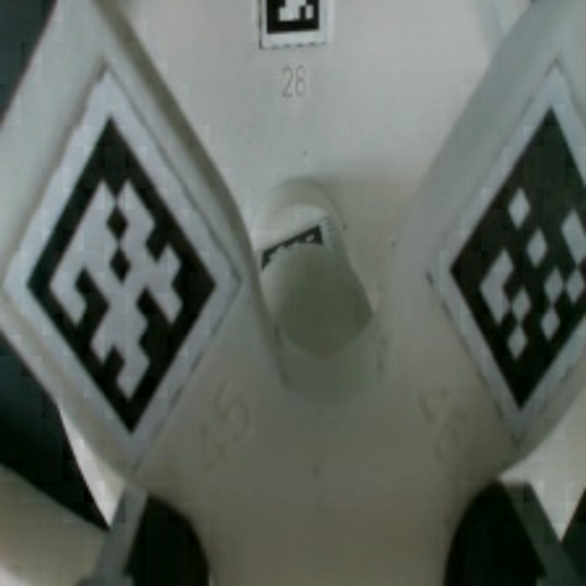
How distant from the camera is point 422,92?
16.7cm

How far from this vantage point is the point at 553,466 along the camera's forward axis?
17.4 centimetres

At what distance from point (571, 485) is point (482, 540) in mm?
142

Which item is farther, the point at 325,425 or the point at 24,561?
the point at 24,561

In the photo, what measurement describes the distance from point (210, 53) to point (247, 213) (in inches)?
1.44

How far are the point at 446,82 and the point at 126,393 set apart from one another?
146mm

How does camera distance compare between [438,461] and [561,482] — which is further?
[561,482]

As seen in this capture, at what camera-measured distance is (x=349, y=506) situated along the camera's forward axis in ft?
0.224

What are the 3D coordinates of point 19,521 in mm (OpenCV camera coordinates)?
(-121, 57, 179)

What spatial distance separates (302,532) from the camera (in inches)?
2.71

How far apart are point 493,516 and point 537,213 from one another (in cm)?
2.9

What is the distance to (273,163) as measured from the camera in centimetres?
16.8

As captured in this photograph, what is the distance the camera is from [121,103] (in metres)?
0.052

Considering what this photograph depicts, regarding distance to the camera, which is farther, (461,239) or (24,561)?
(24,561)

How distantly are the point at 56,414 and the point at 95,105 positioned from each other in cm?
16.7

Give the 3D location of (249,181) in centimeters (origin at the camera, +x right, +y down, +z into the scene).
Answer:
(-1.8, -2.3, 16.1)

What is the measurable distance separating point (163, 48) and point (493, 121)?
0.394 ft

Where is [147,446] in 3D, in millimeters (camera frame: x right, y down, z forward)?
(-23, 14, 63)

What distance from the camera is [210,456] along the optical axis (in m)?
0.065

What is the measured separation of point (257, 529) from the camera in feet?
0.224

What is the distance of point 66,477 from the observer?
19.5 centimetres
